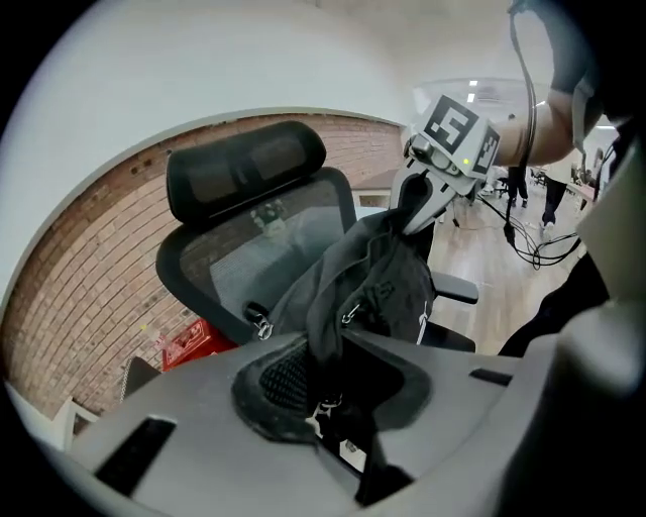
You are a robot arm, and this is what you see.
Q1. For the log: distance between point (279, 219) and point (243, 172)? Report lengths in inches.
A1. Somewhere around 5.1 inches.

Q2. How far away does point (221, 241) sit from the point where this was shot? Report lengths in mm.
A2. Its depth is about 269 millimeters.

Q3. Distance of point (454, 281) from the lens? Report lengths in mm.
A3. Point (454, 281) sits about 391 millimeters away.

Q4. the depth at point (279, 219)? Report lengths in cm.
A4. Depth: 34.5 centimeters.

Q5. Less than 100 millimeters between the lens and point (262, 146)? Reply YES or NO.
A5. NO

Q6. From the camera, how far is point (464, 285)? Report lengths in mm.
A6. I'd estimate 366 millimeters.

